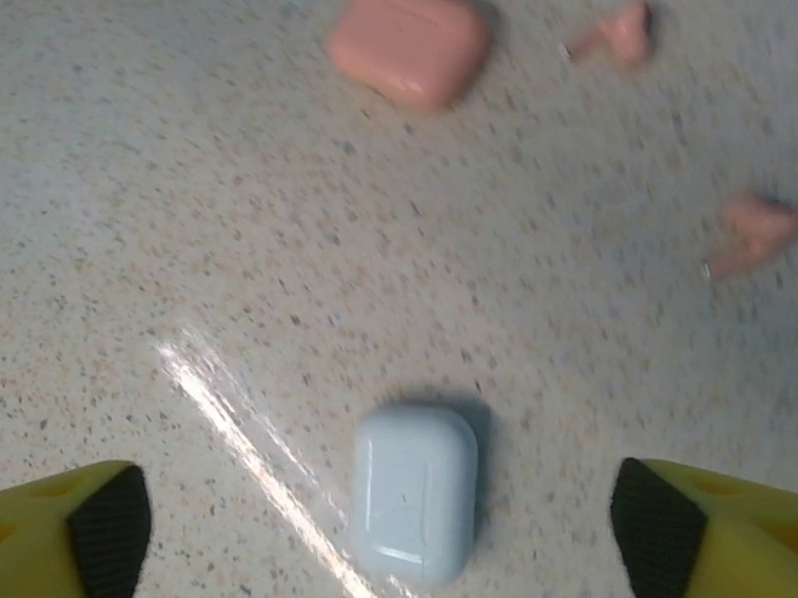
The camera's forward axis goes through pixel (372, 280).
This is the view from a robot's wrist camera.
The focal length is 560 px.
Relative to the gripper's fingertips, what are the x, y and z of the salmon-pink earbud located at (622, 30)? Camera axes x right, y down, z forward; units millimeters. [87, -122, 102]
